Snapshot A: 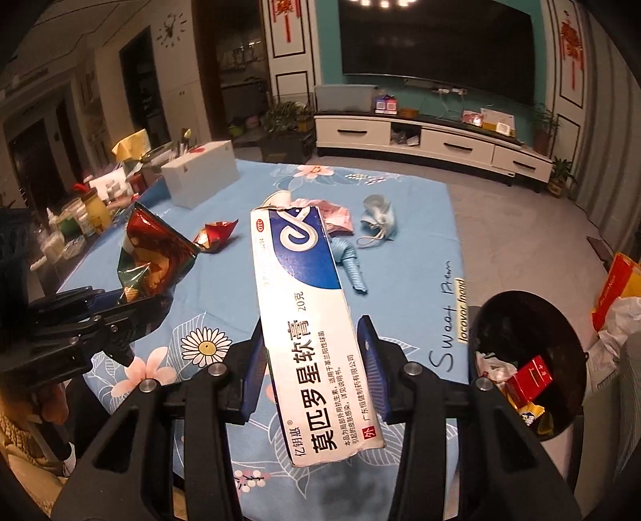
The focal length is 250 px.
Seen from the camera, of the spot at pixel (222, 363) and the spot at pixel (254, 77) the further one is the spot at pixel (254, 77).
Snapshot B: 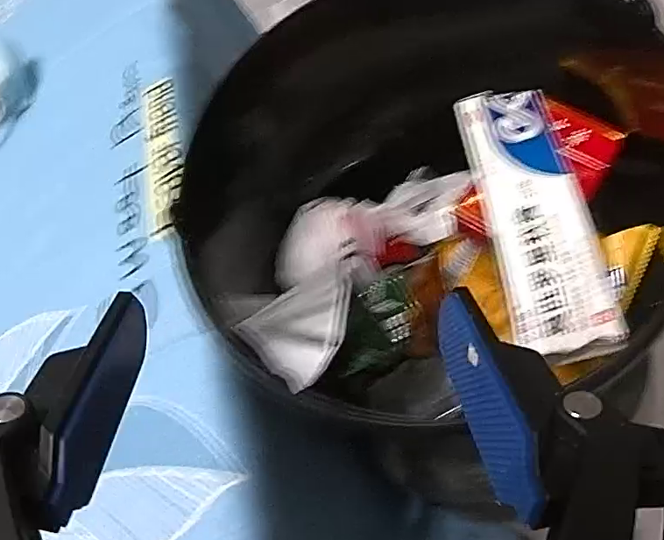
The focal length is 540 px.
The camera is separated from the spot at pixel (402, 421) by 15 centimeters.
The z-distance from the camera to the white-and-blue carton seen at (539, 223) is 21 centimeters.
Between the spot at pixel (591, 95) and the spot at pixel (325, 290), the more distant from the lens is the spot at pixel (591, 95).
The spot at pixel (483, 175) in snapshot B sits 23 centimeters from the camera.
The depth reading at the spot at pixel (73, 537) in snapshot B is 18 centimeters.
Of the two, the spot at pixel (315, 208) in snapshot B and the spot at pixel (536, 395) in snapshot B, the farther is the spot at pixel (315, 208) in snapshot B.
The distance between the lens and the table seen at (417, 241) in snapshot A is 39 centimeters.
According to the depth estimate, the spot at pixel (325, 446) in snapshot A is 8 centimeters from the camera.
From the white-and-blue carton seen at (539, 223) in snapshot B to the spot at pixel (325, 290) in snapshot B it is 9 centimeters.
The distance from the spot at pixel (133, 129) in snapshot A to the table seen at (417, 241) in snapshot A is 431 centimeters.
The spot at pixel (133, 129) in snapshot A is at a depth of 265 centimeters.
